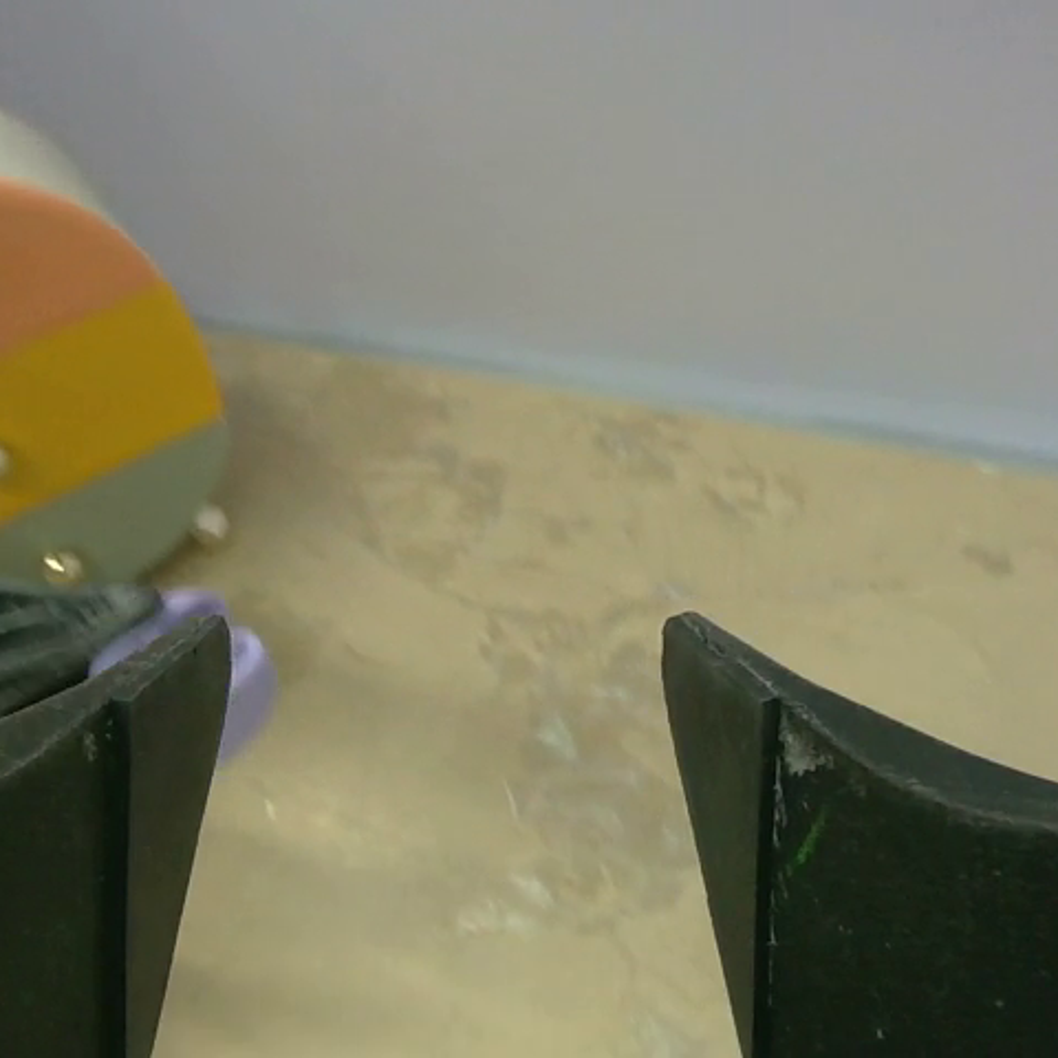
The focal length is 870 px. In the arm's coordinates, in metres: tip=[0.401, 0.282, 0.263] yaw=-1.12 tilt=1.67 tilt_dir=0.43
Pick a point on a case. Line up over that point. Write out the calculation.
Case: pixel (250, 679)
Going straight down, the gripper lands at: (564, 1040)
Error right in the picture ≈ -0.077 m
Error up in the picture ≈ 0.063 m
Picture right, in the arm's axes = (cos(yaw), sin(yaw)) = (cos(-1.12), sin(-1.12)) = (0.436, -0.900)
Picture up, in the arm's axes = (-sin(yaw), cos(yaw)) = (0.900, 0.436)
Move = error right * picture right + error up * picture up = -0.077 * (0.436, -0.900) + 0.063 * (0.900, 0.436) = (0.023, 0.097) m
Goal = tip + move = (0.401, 0.282) + (0.023, 0.097) = (0.424, 0.379) m
Distance to move = sqrt(0.023^2 + 0.097^2) = 0.100 m
Lined up already (within 0.02 m)? 0.100 >= 0.02, so no
